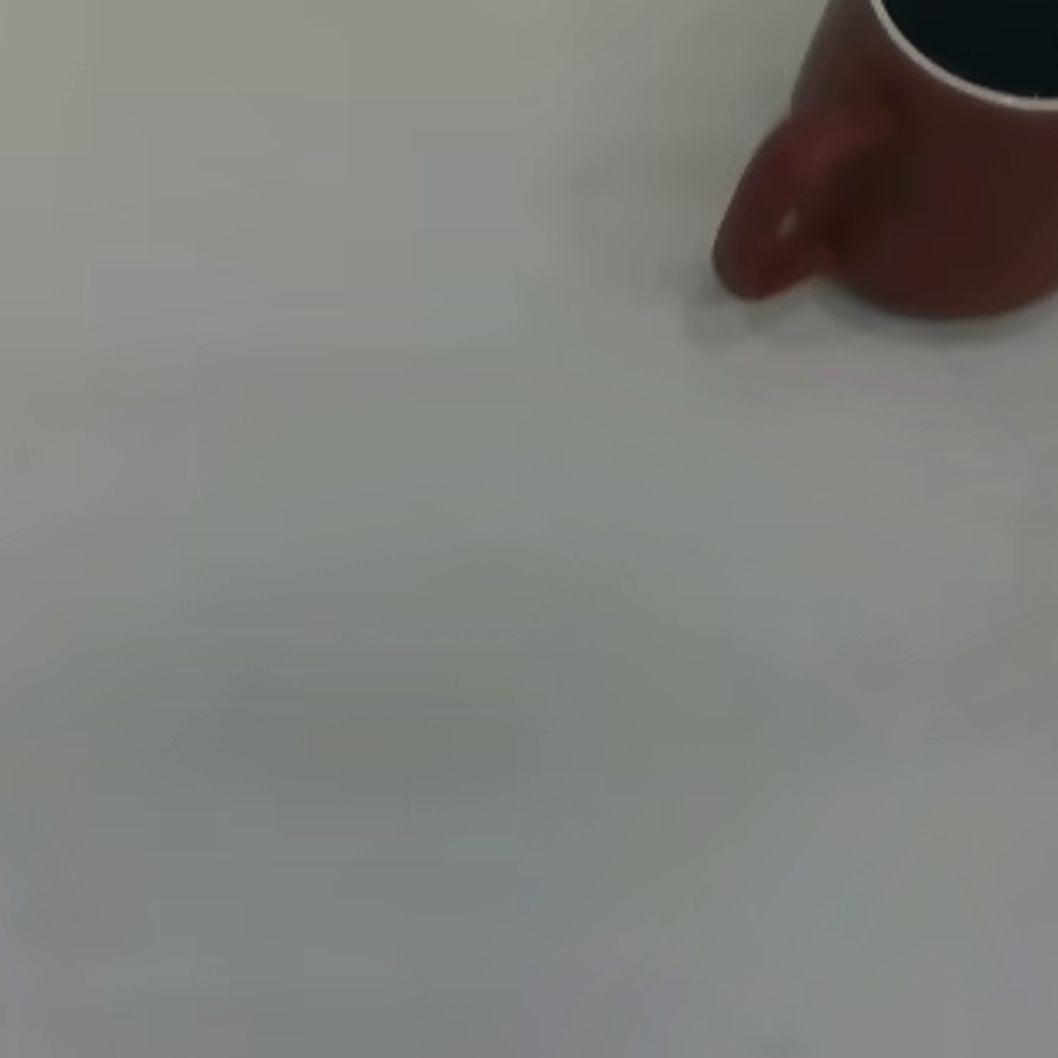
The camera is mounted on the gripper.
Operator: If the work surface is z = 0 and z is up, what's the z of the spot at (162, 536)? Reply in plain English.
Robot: It's 0.000 metres up.
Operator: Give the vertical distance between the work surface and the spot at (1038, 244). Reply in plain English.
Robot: Its height is 0.034 metres.
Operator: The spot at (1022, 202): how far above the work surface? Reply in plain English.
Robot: It's 0.053 metres up.
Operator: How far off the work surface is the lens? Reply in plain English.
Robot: The camera is at 0.470 metres.
